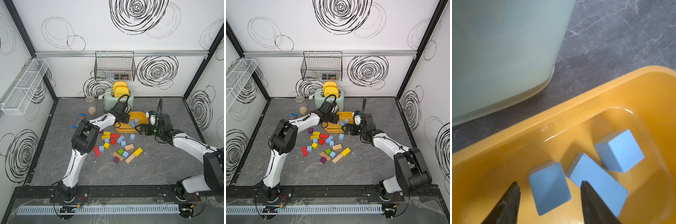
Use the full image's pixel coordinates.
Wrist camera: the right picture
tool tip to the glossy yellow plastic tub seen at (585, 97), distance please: 6.6 cm away.
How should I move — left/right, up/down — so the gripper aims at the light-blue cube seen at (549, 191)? Shift 0.1 cm to the left and 1.2 cm down.
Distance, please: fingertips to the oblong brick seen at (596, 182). 5.7 cm, roughly.
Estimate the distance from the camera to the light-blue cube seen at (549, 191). About 10.3 cm.
